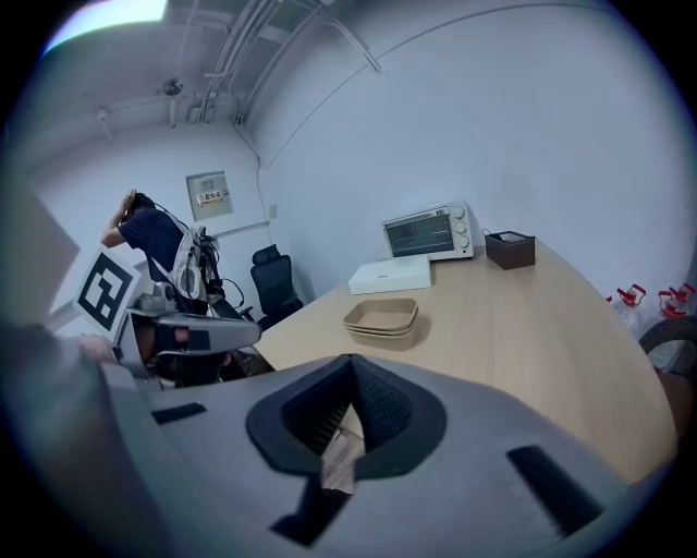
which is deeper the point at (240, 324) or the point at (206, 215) point at (206, 215)
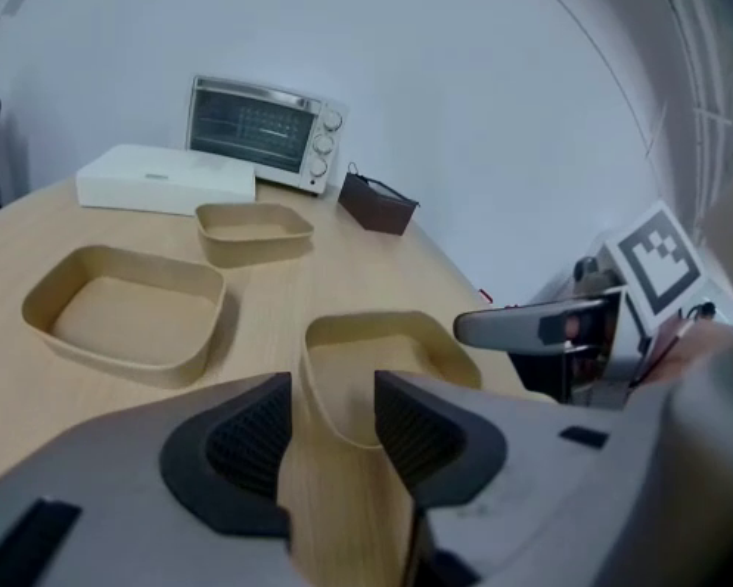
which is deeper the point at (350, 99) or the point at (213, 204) point at (350, 99)
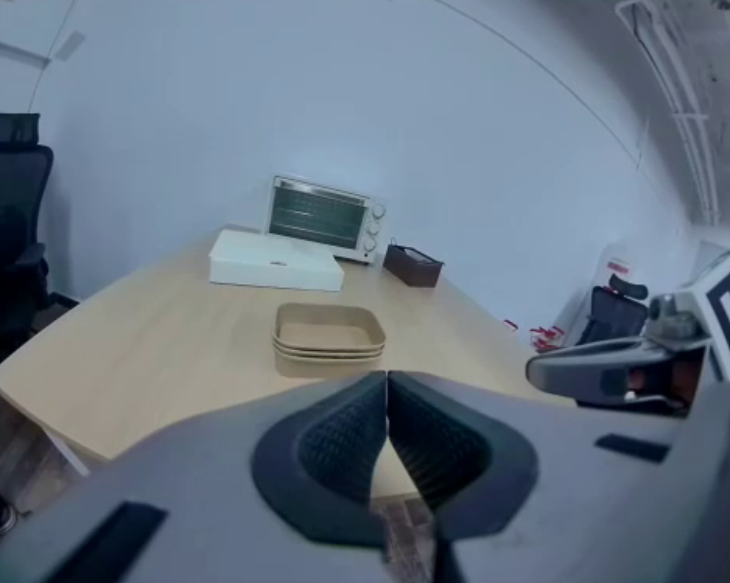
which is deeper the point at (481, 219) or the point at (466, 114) point at (481, 219)
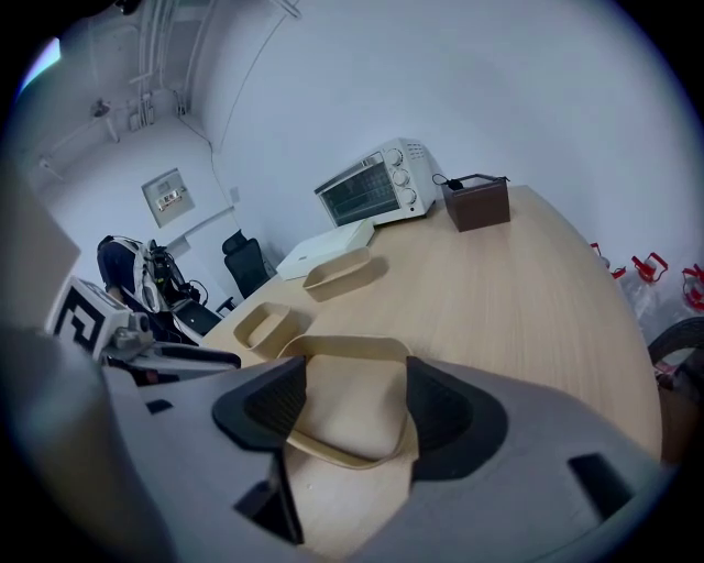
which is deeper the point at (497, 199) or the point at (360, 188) point at (360, 188)
